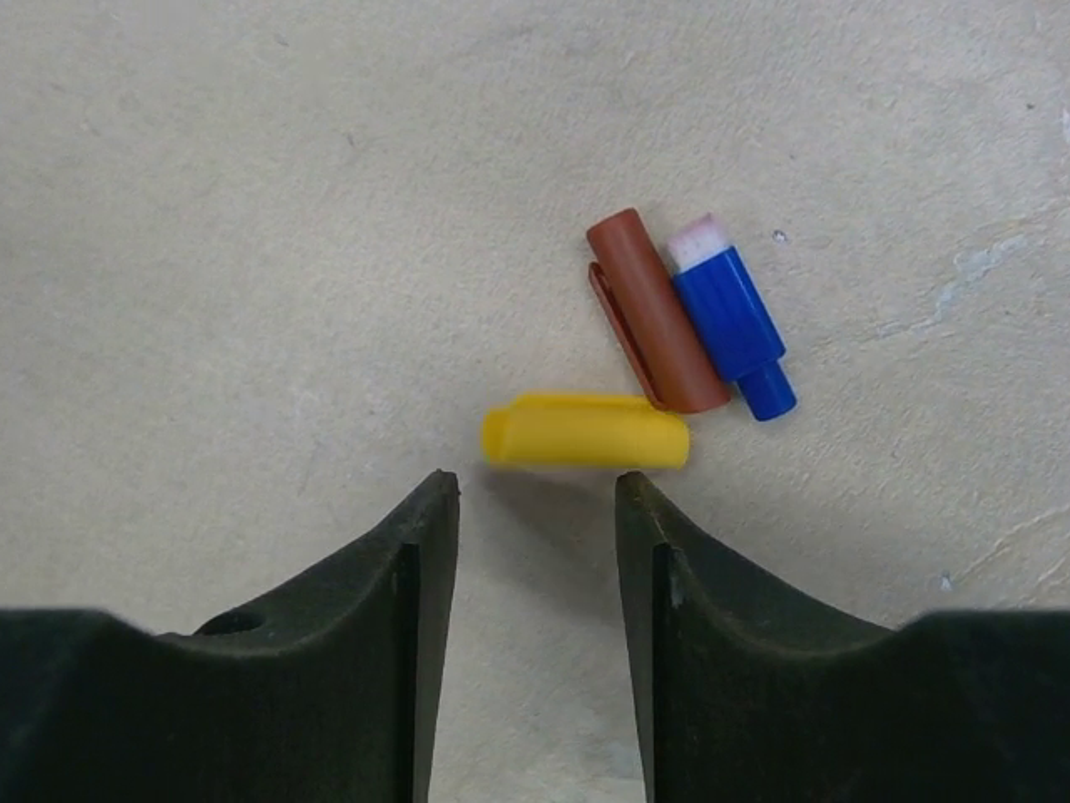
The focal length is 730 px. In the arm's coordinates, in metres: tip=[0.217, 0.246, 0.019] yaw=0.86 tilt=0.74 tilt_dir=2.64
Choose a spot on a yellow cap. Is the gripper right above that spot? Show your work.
Yellow cap: at (557, 427)
Going straight down, the gripper lands at: (544, 476)
Gap right in the image ≈ 0.005 m
Gap up in the image ≈ 0.013 m
Image right, in the arm's axes = (cos(yaw), sin(yaw)) = (cos(0.86), sin(0.86)) = (0.652, 0.758)
Image up, in the arm's axes = (-sin(yaw), cos(yaw)) = (-0.758, 0.652)
Move = gap right × image right + gap up × image up = 0.005 × (0.652, 0.758) + 0.013 × (-0.758, 0.652) = (-0.007, 0.012) m
Target = tip + move = (0.217, 0.246) + (-0.007, 0.012) = (0.210, 0.258) m
Length of the move = √((-0.007)² + 0.012²) = 0.014 m
Lined up (within 0.02 m)? 0.014 < 0.02, so yes
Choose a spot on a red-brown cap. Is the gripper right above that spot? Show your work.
Red-brown cap: at (684, 388)
Going straight down, the gripper lands at: (544, 476)
Gap right in the image ≈ 0.029 m
Gap up in the image ≈ 0.021 m
Image right, in the arm's axes = (cos(yaw), sin(yaw)) = (cos(0.86), sin(0.86)) = (0.652, 0.758)
Image up, in the arm's axes = (-sin(yaw), cos(yaw)) = (-0.758, 0.652)
Move = gap right × image right + gap up × image up = 0.029 × (0.652, 0.758) + 0.021 × (-0.758, 0.652) = (0.003, 0.036) m
Target = tip + move = (0.217, 0.246) + (0.003, 0.036) = (0.220, 0.282) m
Length of the move = √(0.003² + 0.036²) = 0.036 m
Lined up (within 0.02 m)? 0.036 ≥ 0.02, so no
